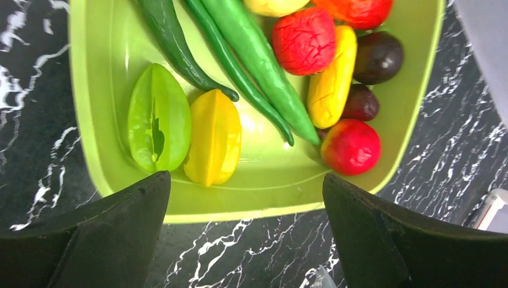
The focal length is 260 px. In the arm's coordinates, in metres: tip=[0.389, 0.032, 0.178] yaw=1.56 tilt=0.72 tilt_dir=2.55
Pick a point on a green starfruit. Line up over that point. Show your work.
Green starfruit: pixel (159, 117)
Where the gripper would land: (194, 134)
Offset right in the picture: about -0.031 m
Offset up in the picture: about 0.020 m
Picture right, in the arm's axes = (cos(yaw), sin(yaw)) = (cos(1.56), sin(1.56)) = (0.011, 1.000)
Picture up, in the arm's axes = (-sin(yaw), cos(yaw)) = (-1.000, 0.011)
Move = offset right * picture right + offset up * picture up = -0.031 * (0.011, 1.000) + 0.020 * (-1.000, 0.011) = (-0.020, -0.031) m
New position = tip + move = (0.389, 0.032) + (-0.020, -0.031) = (0.369, 0.001) m
Length of the move = sqrt((-0.020)^2 + (-0.031)^2) = 0.037 m
Lined up before the move (within 0.02 m)? 0.037 >= 0.02, so no
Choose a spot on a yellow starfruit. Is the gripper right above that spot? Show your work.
Yellow starfruit: pixel (214, 136)
Where the gripper would land: (194, 134)
Offset right in the picture: about 0.016 m
Offset up in the picture: about -0.002 m
Picture right, in the arm's axes = (cos(yaw), sin(yaw)) = (cos(1.56), sin(1.56)) = (0.011, 1.000)
Picture up, in the arm's axes = (-sin(yaw), cos(yaw)) = (-1.000, 0.011)
Move = offset right * picture right + offset up * picture up = 0.016 * (0.011, 1.000) + (-0.002) * (-1.000, 0.011) = (0.002, 0.016) m
New position = tip + move = (0.389, 0.032) + (0.002, 0.016) = (0.391, 0.048) m
Length of the move = sqrt(0.002^2 + 0.016^2) = 0.016 m
Lined up (within 0.02 m)? 0.016 < 0.02, so yes
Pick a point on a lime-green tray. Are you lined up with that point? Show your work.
Lime-green tray: pixel (101, 71)
Where the gripper would land: (194, 134)
Offset right in the picture: about -0.071 m
Offset up in the picture: about 0.057 m
Picture right, in the arm's axes = (cos(yaw), sin(yaw)) = (cos(1.56), sin(1.56)) = (0.011, 1.000)
Picture up, in the arm's axes = (-sin(yaw), cos(yaw)) = (-1.000, 0.011)
Move = offset right * picture right + offset up * picture up = -0.071 * (0.011, 1.000) + 0.057 * (-1.000, 0.011) = (-0.058, -0.070) m
New position = tip + move = (0.389, 0.032) + (-0.058, -0.070) = (0.331, -0.038) m
Length of the move = sqrt((-0.058)^2 + (-0.070)^2) = 0.091 m
Lined up (within 0.02 m)? 0.091 >= 0.02, so no
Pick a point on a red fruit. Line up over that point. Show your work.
Red fruit: pixel (350, 146)
Where the gripper would land: (194, 134)
Offset right in the picture: about 0.181 m
Offset up in the picture: about -0.030 m
Picture right, in the arm's axes = (cos(yaw), sin(yaw)) = (cos(1.56), sin(1.56)) = (0.011, 1.000)
Picture up, in the arm's axes = (-sin(yaw), cos(yaw)) = (-1.000, 0.011)
Move = offset right * picture right + offset up * picture up = 0.181 * (0.011, 1.000) + (-0.030) * (-1.000, 0.011) = (0.032, 0.181) m
New position = tip + move = (0.389, 0.032) + (0.032, 0.181) = (0.421, 0.213) m
Length of the move = sqrt(0.032^2 + 0.181^2) = 0.184 m
Lined up before the move (within 0.02 m)? 0.184 >= 0.02, so no
